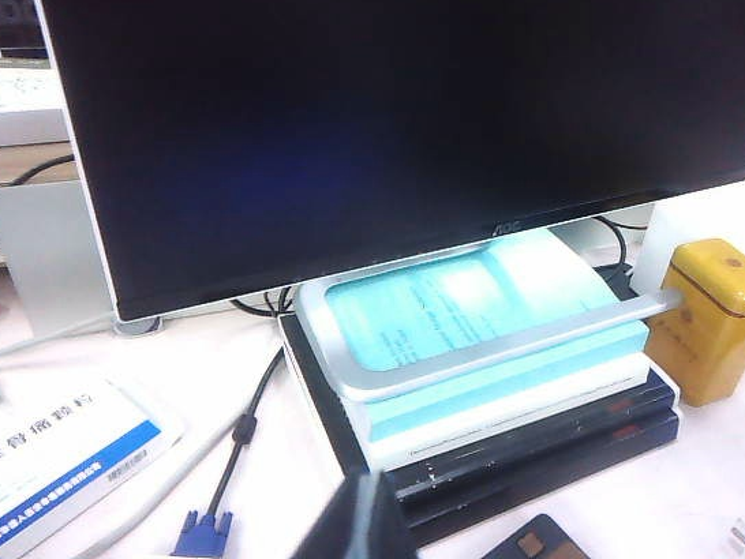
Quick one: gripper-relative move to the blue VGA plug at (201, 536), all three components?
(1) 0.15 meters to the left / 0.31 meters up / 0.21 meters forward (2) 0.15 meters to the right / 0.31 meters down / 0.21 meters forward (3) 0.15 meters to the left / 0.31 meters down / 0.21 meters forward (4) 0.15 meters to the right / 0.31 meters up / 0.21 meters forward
3
